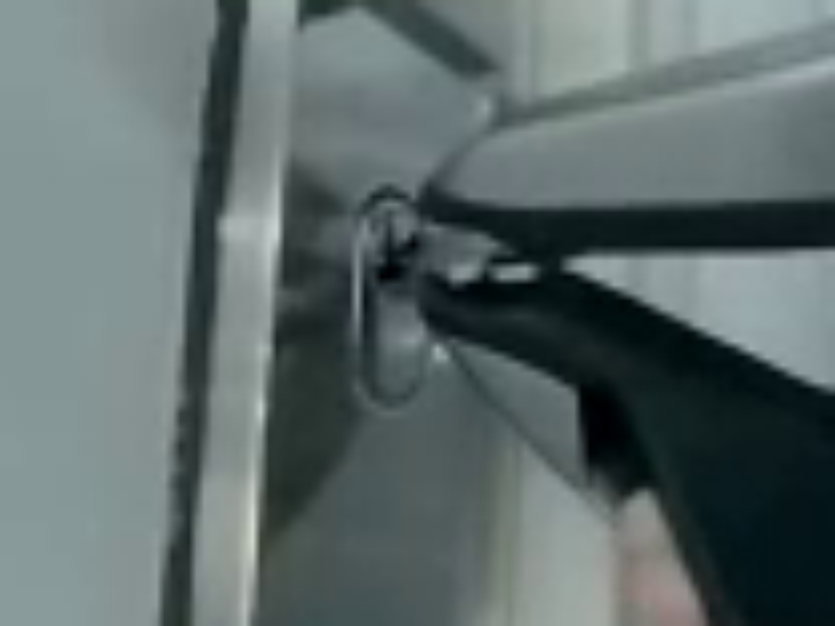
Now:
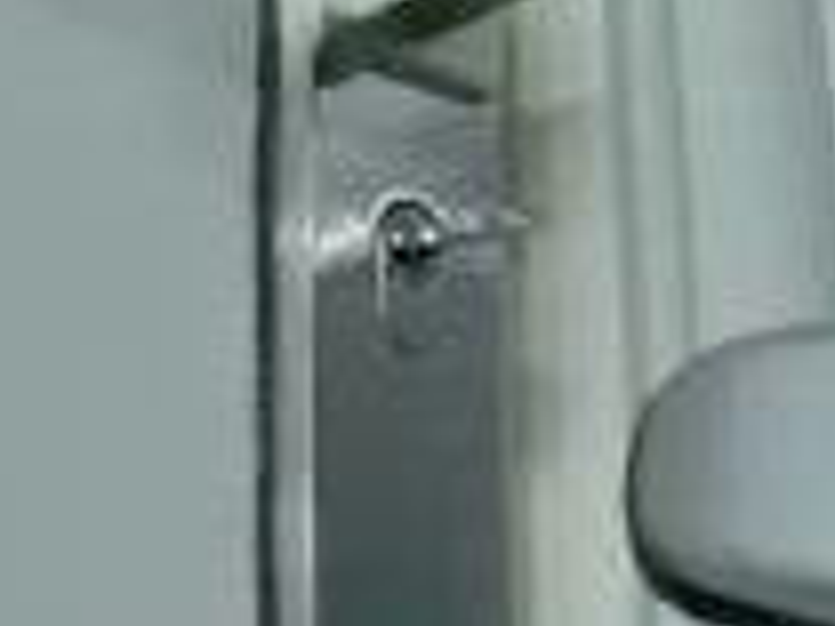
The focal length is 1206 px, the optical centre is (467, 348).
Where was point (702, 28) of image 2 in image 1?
[716, 33]
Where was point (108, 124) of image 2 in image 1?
[17, 16]
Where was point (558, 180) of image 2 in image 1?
hidden
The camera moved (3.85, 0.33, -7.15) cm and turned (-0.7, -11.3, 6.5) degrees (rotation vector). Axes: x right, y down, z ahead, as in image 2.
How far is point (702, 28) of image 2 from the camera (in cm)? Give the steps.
Same point in image 1: (716, 33)
Lens distortion: too large to triangulate
Estimated depth ≈ 34.3 cm
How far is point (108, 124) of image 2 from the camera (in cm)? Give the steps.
Same point in image 1: (17, 16)
Lens distortion: too large to triangulate
Estimated depth ≈ 24.1 cm
